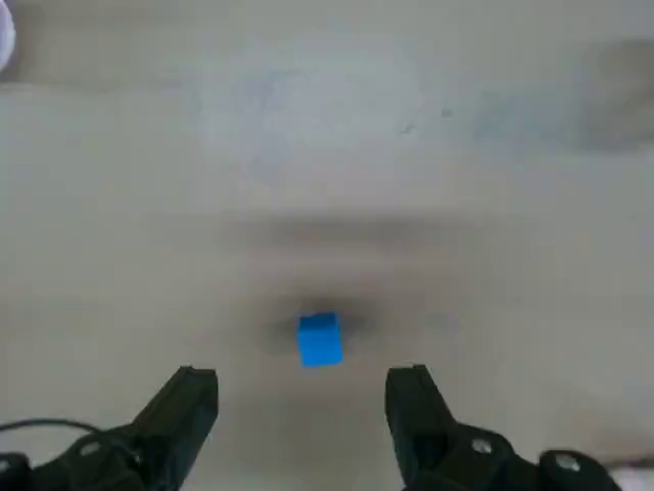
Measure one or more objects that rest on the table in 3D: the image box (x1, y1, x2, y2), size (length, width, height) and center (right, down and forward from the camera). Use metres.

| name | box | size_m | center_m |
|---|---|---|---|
| blue cube | [297, 312, 342, 367] | [0.038, 0.036, 0.039] | [-0.006, 0.082, 0.358] |

